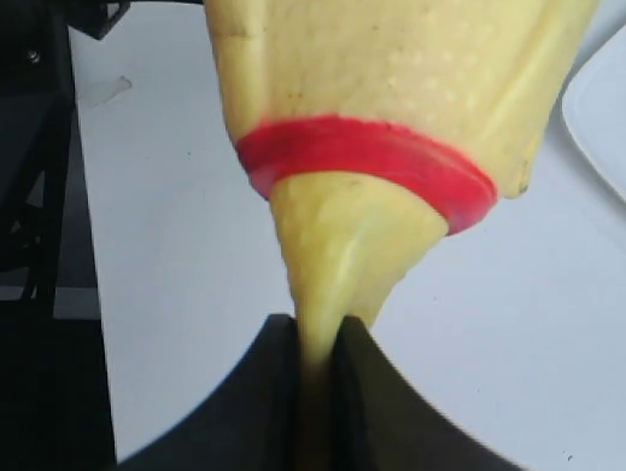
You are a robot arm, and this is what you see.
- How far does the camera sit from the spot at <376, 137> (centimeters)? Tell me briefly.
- The z-distance from the camera to the spot at <376, 137> is 10.6 centimeters.
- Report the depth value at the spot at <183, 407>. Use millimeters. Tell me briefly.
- From the viewpoint of this photo, the spot at <183, 407> is 364 millimeters away.
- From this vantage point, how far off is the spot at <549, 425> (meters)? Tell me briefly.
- The spot at <549, 425> lies at roughly 0.336 meters from the camera.
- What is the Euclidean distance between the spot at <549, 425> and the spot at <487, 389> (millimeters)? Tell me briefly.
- Going straight from the spot at <549, 425> to the spot at <487, 389> covers 36 millimeters.
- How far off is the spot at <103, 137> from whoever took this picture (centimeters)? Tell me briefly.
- Seen from the camera, the spot at <103, 137> lies at a depth of 43.2 centimeters.
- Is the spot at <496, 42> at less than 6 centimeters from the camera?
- No
